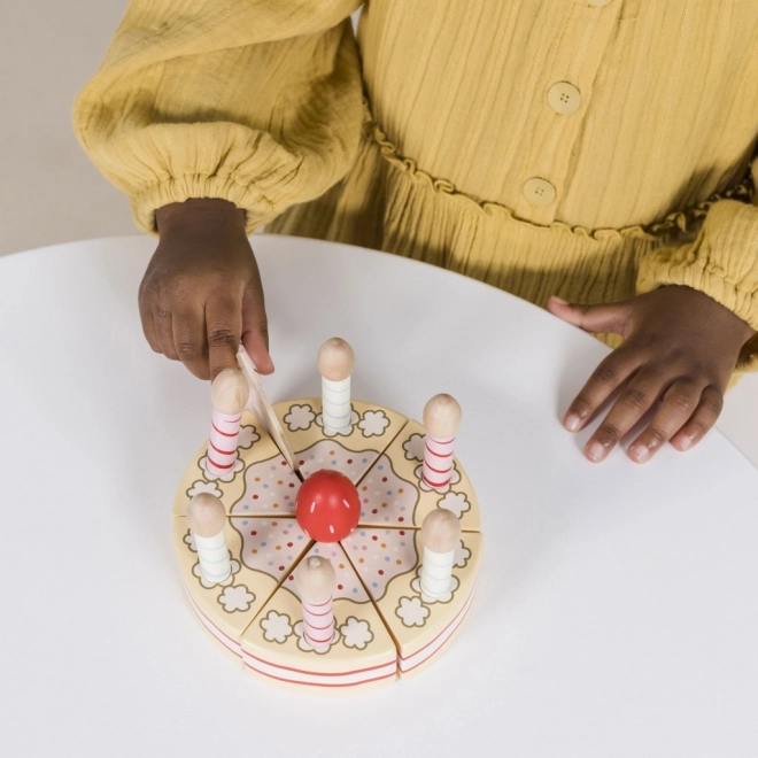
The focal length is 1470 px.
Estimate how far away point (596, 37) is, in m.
0.934
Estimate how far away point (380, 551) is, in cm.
82.4
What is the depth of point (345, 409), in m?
0.874
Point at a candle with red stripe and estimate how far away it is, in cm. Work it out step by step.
Location: (225, 420)
Endpoints: (217, 476), (233, 369)
Span in pixels = √((233 − 217)² + (476 − 369)²) = 108 px
Physical span ≈ 6.1 cm
Distance = focal length × physical span / span in pixels = 1470 × 6.1 / 108 = 83.0 cm
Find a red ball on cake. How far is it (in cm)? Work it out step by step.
Location: (327, 505)
Endpoints: (325, 469), (329, 541)
Span in pixels = √((329 − 325)² + (541 − 469)²) = 72 px
Physical span ≈ 4.0 cm
Distance = focal length × physical span / span in pixels = 1470 × 4.0 / 72 = 81.7 cm
